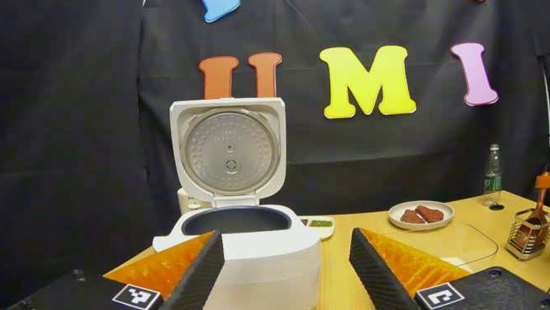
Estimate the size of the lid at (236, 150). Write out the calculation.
Real span: about 22.5 cm
Edge pixels: (174, 154), (285, 147)
Span in the image = sqrt((285 - 174)^2 + (154 - 147)^2) = 111 px
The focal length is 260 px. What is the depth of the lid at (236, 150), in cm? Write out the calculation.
Depth = focal length * real span / span in the image = 260 * 22.5 / 111 = 52.7 cm
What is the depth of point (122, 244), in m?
0.703
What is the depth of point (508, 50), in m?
0.793
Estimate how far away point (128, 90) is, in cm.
86.0
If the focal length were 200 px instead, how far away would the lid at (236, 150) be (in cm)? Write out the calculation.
Depth = focal length * real span / span in the image = 200 * 22.5 / 111 = 40.5 cm
